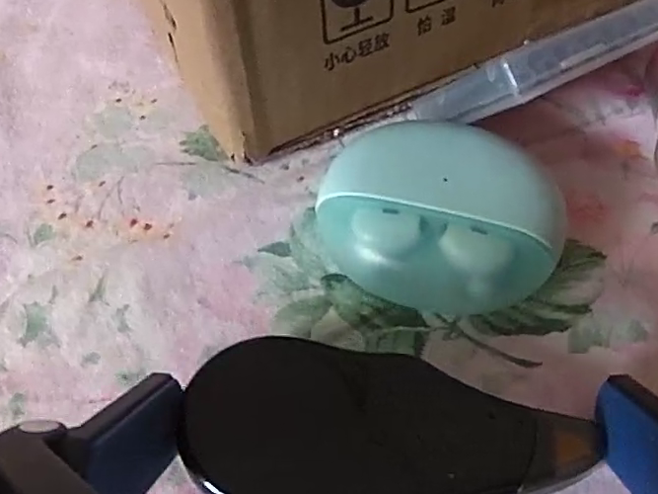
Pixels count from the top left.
Query: Would cropping away the left half of the photo leave the part of the teal earbud case at x=441, y=220 in it?
Result: yes
Query: After a vertical flip of this frame, where would the teal earbud case at x=441, y=220 appear: left or right?
Result: right
